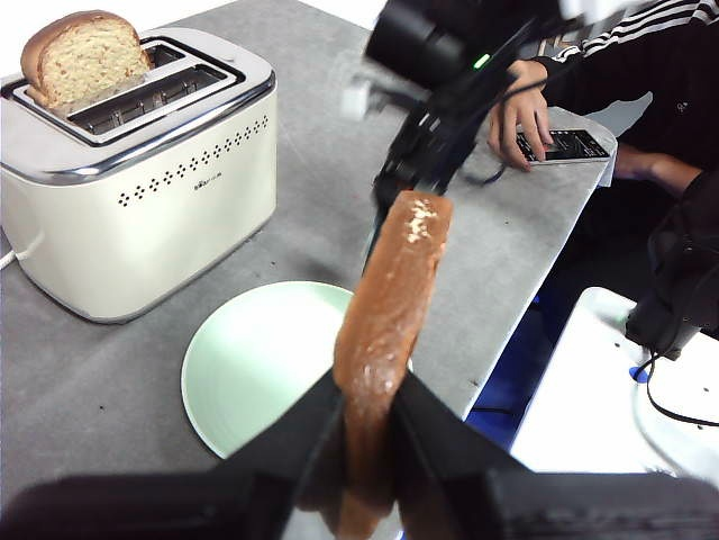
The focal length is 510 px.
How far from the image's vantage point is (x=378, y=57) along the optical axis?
362mm

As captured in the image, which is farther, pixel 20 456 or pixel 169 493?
pixel 20 456

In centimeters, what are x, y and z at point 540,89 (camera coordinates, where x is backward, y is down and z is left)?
(-80.5, -28.5, -27.2)

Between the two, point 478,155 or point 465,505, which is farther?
point 478,155

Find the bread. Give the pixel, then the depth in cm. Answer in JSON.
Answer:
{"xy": [387, 304], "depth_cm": 10.8}

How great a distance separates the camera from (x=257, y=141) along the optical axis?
487 millimetres

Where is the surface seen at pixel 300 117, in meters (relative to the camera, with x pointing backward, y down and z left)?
(-0.772, -0.231, 0.101)

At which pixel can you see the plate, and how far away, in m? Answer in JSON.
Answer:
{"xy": [260, 371], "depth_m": 0.452}

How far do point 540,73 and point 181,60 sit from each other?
590mm

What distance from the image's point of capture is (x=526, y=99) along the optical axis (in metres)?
0.728

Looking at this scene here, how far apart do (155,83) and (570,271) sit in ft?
2.966

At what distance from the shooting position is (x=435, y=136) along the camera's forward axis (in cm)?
37.0

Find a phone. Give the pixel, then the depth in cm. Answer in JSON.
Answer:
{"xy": [575, 145], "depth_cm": 82.3}

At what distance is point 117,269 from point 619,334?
1.634ft

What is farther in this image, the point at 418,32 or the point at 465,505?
the point at 418,32

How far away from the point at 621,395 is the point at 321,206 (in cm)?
39.1

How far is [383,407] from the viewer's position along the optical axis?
4.11 inches

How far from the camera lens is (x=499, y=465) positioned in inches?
3.15

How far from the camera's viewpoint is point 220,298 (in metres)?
0.518

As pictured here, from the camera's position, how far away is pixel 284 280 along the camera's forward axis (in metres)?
0.547
